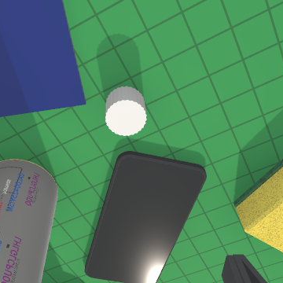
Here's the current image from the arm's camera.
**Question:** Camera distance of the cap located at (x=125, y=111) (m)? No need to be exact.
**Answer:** 0.25

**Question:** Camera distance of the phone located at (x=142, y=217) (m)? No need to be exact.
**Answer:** 0.33

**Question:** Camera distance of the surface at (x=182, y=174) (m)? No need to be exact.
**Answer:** 0.31

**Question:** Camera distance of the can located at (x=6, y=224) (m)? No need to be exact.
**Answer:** 0.23

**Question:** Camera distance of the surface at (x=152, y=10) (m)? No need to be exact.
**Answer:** 0.24

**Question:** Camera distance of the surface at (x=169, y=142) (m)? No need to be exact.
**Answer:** 0.30

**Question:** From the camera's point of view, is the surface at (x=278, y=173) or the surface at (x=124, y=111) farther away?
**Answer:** surface at (x=278, y=173)

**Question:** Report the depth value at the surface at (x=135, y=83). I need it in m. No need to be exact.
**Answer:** 0.27

